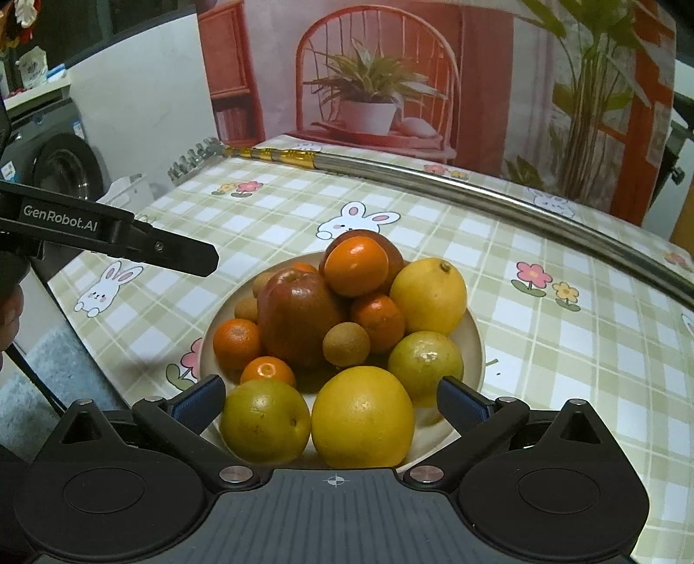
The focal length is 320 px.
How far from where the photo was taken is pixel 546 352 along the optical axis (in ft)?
0.707

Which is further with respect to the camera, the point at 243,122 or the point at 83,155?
the point at 83,155

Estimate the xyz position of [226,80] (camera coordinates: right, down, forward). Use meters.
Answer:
(-0.307, -0.641, 0.734)

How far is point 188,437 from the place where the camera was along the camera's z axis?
68mm

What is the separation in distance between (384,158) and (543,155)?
0.367m

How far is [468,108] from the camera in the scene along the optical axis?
1.826 feet

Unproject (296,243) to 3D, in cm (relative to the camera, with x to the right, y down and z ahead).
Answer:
(-3.9, -6.5, 34.1)

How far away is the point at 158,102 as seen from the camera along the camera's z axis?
1044mm

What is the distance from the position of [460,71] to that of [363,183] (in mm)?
383

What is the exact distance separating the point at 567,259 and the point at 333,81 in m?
0.649

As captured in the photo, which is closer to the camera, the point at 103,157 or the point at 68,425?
the point at 68,425

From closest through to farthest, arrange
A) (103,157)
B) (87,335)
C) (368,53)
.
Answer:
(87,335)
(368,53)
(103,157)

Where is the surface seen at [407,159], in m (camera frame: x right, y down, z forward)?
(0.130, -0.252, 0.517)

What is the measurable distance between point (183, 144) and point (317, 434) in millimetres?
1447

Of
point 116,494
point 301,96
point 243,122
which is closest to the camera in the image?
point 116,494

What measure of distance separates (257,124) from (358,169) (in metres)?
0.547

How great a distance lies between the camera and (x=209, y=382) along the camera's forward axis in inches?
4.66

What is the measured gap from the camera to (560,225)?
0.308 metres

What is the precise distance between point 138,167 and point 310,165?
3.939 ft

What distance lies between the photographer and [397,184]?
422 millimetres

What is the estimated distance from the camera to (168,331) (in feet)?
0.863

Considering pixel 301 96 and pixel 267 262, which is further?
pixel 301 96

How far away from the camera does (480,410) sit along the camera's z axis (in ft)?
0.302
